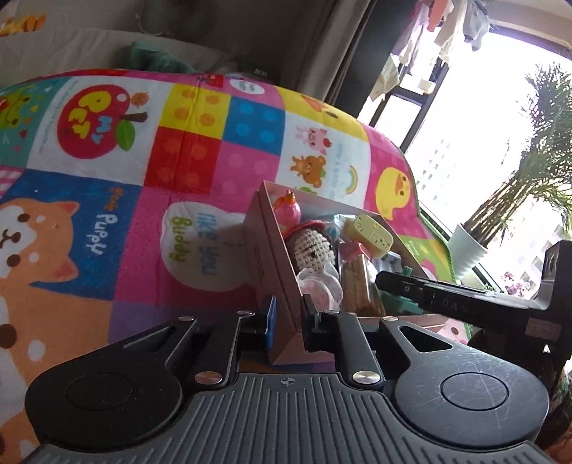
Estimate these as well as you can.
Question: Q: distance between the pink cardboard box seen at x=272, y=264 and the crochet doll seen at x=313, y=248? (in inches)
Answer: 1.7 inches

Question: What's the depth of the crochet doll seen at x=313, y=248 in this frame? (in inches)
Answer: 9.9 inches

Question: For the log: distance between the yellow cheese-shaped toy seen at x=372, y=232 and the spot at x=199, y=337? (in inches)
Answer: 10.2 inches

